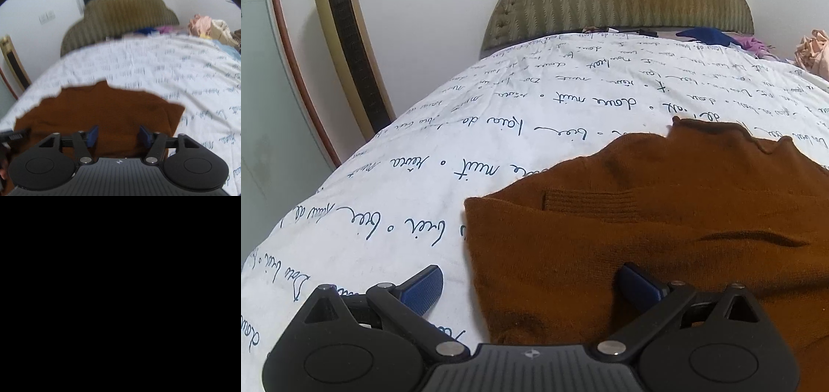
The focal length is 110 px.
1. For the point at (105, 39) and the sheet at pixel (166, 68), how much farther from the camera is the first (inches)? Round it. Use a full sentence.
Along the depth axis, the point at (105, 39) lies beyond the sheet at pixel (166, 68) by 32 inches.
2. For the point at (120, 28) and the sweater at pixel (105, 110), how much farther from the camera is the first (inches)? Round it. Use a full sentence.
Along the depth axis, the point at (120, 28) lies beyond the sweater at pixel (105, 110) by 37 inches.
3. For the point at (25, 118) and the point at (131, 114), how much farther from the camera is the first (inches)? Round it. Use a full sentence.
Along the depth axis, the point at (25, 118) lies beyond the point at (131, 114) by 2 inches.
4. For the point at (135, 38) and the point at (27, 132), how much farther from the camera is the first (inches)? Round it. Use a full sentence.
Along the depth axis, the point at (135, 38) lies beyond the point at (27, 132) by 14 inches.
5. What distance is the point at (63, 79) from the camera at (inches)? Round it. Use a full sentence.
Looking through the camera, the point at (63, 79) is about 16 inches away.
